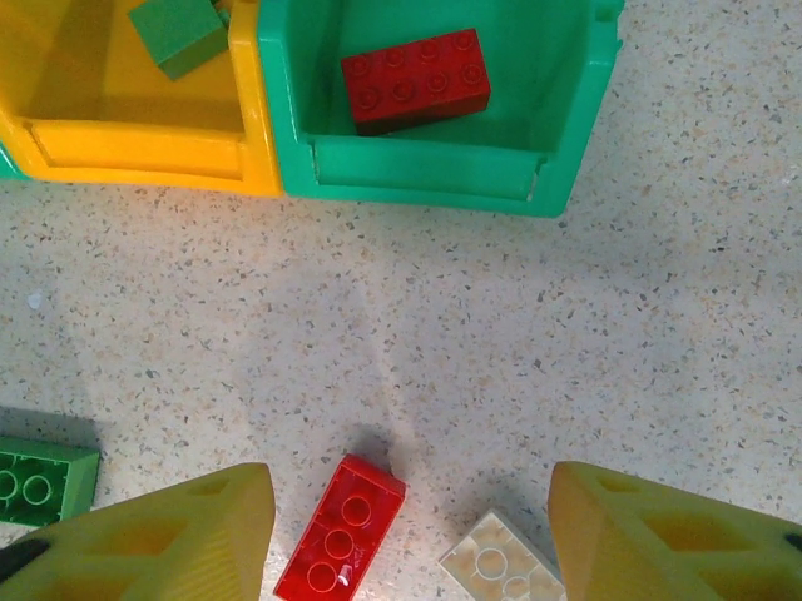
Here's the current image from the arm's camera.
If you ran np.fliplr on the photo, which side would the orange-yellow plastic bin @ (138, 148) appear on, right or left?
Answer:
right
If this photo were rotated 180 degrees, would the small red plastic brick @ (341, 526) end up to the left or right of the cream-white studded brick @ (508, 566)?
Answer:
right
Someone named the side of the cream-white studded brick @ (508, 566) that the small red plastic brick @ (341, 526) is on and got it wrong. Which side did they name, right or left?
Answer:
right
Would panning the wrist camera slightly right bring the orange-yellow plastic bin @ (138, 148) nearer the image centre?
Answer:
no
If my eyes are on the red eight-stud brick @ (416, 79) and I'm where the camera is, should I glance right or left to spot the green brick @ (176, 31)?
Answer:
left
